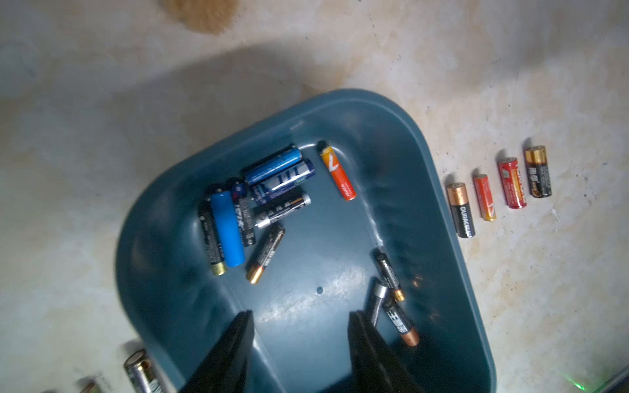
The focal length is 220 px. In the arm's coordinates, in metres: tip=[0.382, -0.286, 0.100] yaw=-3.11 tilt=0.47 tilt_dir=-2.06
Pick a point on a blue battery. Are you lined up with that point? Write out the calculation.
Blue battery: pixel (289, 157)
Going straight down, the gripper lands at: (281, 259)
Gap right in the picture ≈ 0.003 m
Gap up in the picture ≈ 0.072 m
Picture right, in the arm's axes = (cos(yaw), sin(yaw)) = (cos(-3.11), sin(-3.11)) = (-1.000, -0.032)
Picture up, in the arm's axes = (-sin(yaw), cos(yaw)) = (0.032, -1.000)
Move = gap right × picture right + gap up × picture up = 0.003 × (-1.000, -0.032) + 0.072 × (0.032, -1.000) = (-0.001, -0.072) m
Goal = tip + move = (0.382, -0.286) + (-0.001, -0.072) = (0.381, -0.358) m
Distance to move = √((-0.001)² + (-0.072)²) = 0.072 m
Lined up (within 0.02 m)? 0.072 ≥ 0.02, so no
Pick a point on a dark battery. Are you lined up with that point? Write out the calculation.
Dark battery: pixel (457, 191)
Going straight down, the gripper lands at: (281, 259)
Gap right in the picture ≈ 0.162 m
Gap up in the picture ≈ 0.048 m
Picture right, in the arm's axes = (cos(yaw), sin(yaw)) = (cos(-3.11), sin(-3.11)) = (-1.000, -0.032)
Picture up, in the arm's axes = (-sin(yaw), cos(yaw)) = (0.032, -1.000)
Move = gap right × picture right + gap up × picture up = 0.162 × (-1.000, -0.032) + 0.048 × (0.032, -1.000) = (-0.160, -0.053) m
Goal = tip + move = (0.382, -0.286) + (-0.160, -0.053) = (0.222, -0.339) m
Distance to move = √((-0.160)² + (-0.053)²) = 0.169 m
Lined up (within 0.02 m)? 0.169 ≥ 0.02, so no
